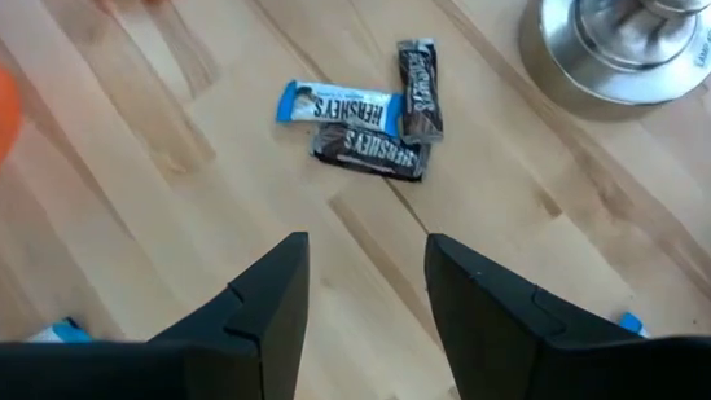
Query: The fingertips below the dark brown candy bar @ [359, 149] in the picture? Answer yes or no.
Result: yes
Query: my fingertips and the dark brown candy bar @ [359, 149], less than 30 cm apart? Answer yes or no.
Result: yes
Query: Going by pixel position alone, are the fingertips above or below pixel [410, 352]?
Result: above
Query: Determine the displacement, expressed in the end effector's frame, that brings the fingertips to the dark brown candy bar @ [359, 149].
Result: right by 0.4 cm, then down by 2.7 cm, then forward by 19.8 cm
